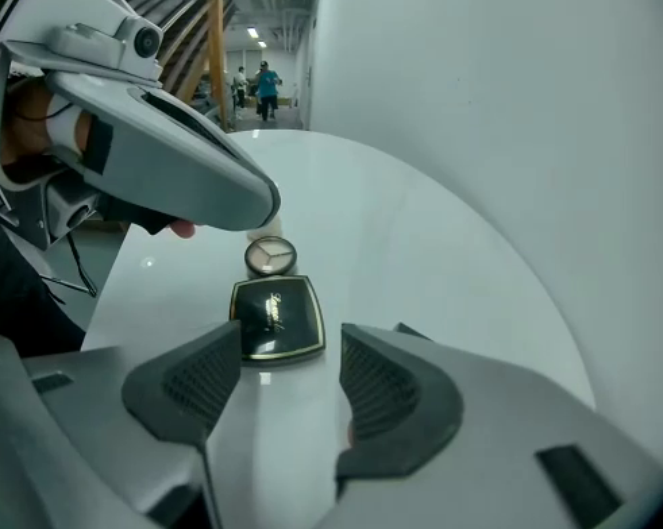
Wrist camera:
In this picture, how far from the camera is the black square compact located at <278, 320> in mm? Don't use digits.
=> one hundred forty-six millimetres
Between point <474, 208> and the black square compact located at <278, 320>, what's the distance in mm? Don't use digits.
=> four hundred fourteen millimetres
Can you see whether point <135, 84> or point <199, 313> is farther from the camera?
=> point <199, 313>
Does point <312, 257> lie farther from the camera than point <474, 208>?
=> no
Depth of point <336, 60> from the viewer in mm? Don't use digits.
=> one thousand seventy-six millimetres
